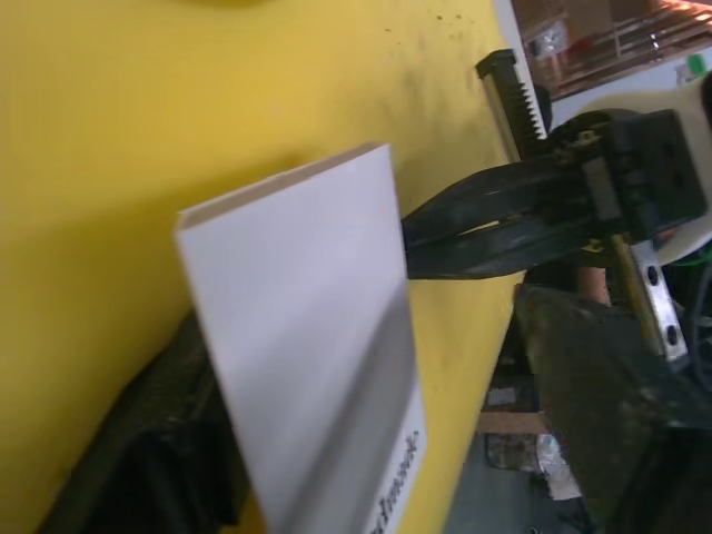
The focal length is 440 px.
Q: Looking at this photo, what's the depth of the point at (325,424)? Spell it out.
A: Seven centimetres
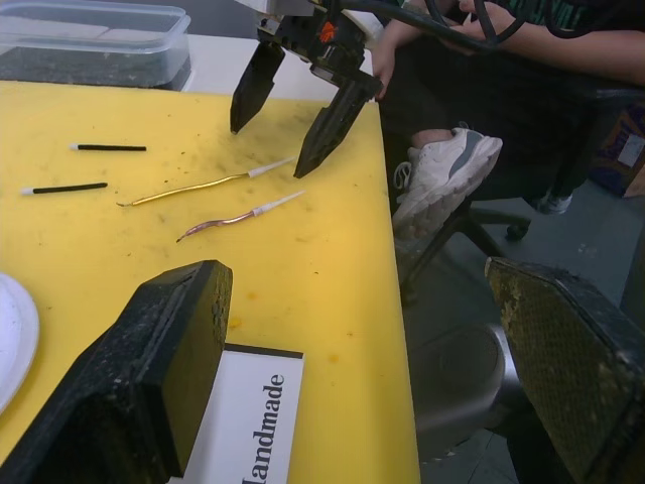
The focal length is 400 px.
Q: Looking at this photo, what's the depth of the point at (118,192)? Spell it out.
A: Twenty-six centimetres
